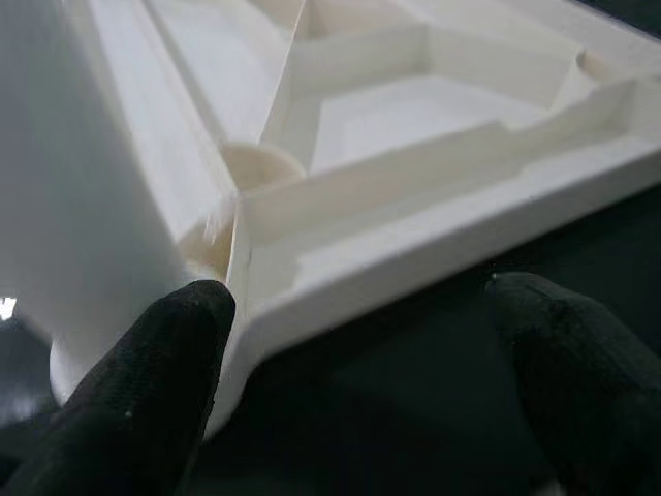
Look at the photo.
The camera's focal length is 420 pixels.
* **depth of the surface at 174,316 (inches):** 3.0
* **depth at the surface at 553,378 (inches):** 2.8
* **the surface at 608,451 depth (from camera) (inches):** 2.4
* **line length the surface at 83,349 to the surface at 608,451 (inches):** 3.8
